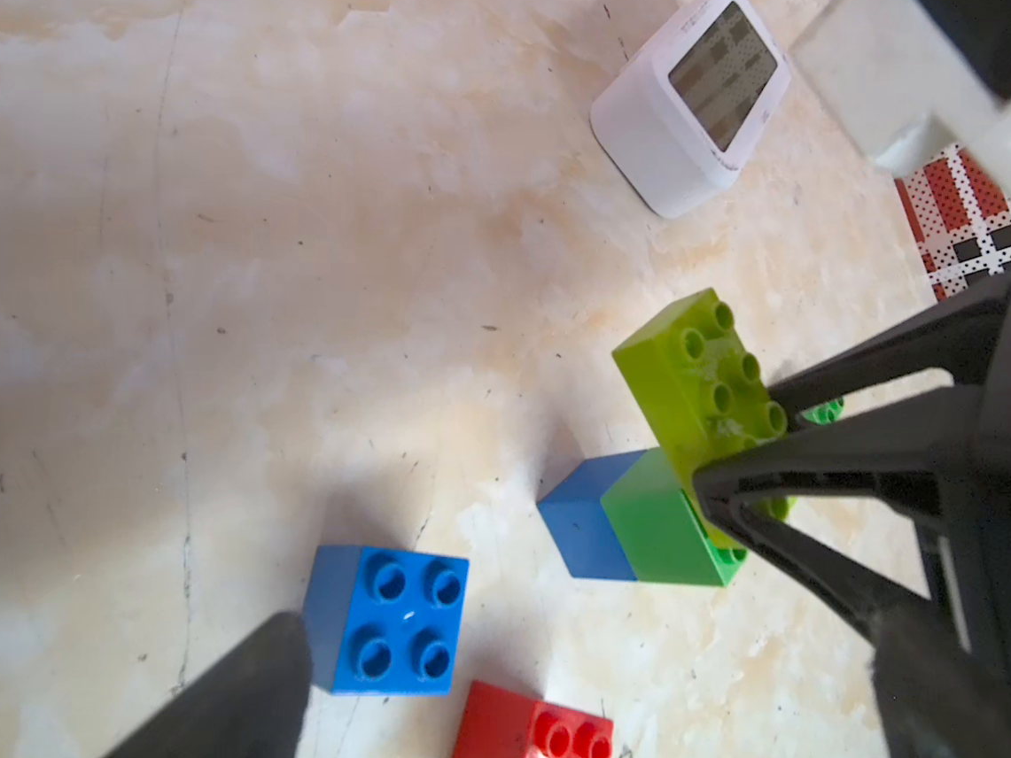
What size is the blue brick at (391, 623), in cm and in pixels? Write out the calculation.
Real span ~ 4.3 cm
Edge pixels: (304, 613), (458, 632)
Span in the image = sqrt((458 - 304)**2 + (632 - 613)**2) = 155 px
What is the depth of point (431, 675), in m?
0.154
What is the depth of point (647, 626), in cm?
25.3
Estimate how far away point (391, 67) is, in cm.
24.3
